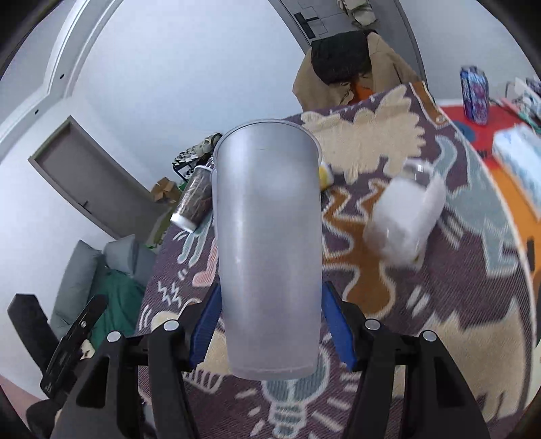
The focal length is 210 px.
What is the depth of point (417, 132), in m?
0.28
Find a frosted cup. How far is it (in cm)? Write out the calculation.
Location: (265, 180)
Edges: (218, 250), (321, 249)
Size in pixels = sqrt((321 - 218)^2 + (250 - 249)^2) = 103 px
Real size ≈ 5.9 cm
Distance = focal length * real size / size in pixels = 210 * 5.9 / 103 = 12.0 cm
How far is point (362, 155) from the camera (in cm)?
31.5
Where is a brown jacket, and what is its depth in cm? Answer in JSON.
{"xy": [391, 72], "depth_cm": 46.5}
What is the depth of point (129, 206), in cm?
231.4
